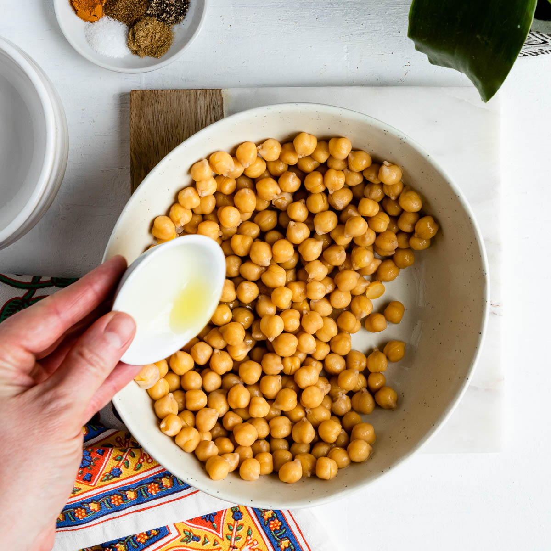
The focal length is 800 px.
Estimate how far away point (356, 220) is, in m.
0.421
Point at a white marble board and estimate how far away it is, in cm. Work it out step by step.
Pixel: (479, 182)
Endpoints: (396, 86), (501, 447)
Size in pixels = √((501 − 396)² + (447 − 86)²) = 376 px
Real size ≈ 21.1 cm
Depth = focal length × real size / size in pixels = 800 × 21.1 / 376 = 44.9 cm
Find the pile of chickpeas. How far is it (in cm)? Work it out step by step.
Pixel: (289, 308)
Endpoints: (251, 479), (328, 140)
Size in pixels = √((328 − 251)² + (479 − 140)²) = 348 px
Real size ≈ 18.8 cm
Depth = focal length × real size / size in pixels = 800 × 18.8 / 348 = 43.2 cm
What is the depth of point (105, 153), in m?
0.459
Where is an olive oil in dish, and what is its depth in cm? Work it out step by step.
Pixel: (171, 295)
Endpoints: (129, 362), (206, 238)
Size in pixels = √((206 − 129)² + (362 − 238)²) = 146 px
Real size ≈ 7.4 cm
Depth = focal length × real size / size in pixels = 800 × 7.4 / 146 = 40.5 cm
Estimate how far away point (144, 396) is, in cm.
41.5
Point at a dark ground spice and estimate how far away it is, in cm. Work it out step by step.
Pixel: (149, 37)
Endpoints: (128, 40), (172, 35)
Size in pixels = √((172 − 128)² + (40 − 35)²) = 44 px
Real size ≈ 2.5 cm
Depth = focal length × real size / size in pixels = 800 × 2.5 / 44 = 45.5 cm
